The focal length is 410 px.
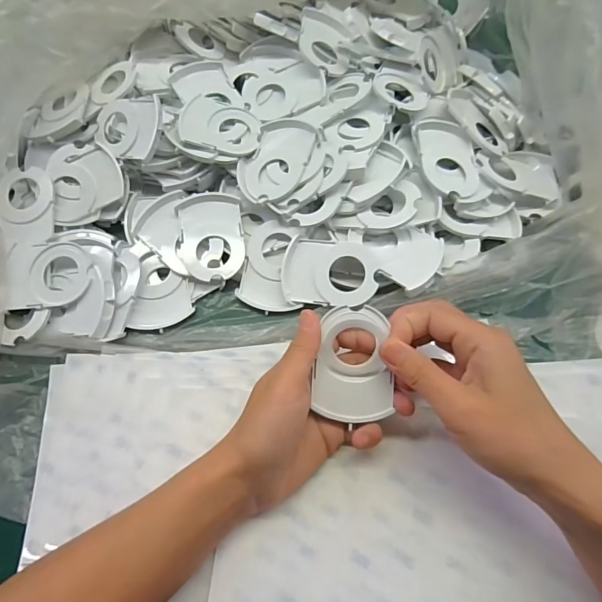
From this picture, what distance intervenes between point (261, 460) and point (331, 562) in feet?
0.285

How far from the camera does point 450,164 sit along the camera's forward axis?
0.365 m

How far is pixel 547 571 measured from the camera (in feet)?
0.861

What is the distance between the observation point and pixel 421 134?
36.3cm

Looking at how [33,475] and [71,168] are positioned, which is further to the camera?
[71,168]

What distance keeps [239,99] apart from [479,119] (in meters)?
0.234

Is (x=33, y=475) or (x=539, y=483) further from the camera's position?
(x=33, y=475)

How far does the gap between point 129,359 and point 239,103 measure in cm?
25.7

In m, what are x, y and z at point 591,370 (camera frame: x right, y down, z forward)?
(0.212, 0.050, 0.314)

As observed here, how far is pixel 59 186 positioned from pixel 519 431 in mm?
397

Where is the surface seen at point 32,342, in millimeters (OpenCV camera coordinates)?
(-216, 33, 321)

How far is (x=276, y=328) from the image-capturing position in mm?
337

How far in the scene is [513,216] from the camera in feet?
1.221

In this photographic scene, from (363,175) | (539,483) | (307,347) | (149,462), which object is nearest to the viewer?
(539,483)

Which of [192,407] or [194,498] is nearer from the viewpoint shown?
[194,498]

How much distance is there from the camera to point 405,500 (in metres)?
0.287

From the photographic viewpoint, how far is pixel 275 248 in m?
0.361

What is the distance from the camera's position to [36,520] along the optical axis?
0.278 metres

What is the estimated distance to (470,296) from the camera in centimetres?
33.7

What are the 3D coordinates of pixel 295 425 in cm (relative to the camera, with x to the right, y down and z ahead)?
(-0.4, 7.4, 25.2)

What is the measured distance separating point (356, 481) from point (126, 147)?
1.110ft

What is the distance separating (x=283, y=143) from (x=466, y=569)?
33.9 cm

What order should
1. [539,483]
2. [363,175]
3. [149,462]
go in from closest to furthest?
[539,483] → [149,462] → [363,175]
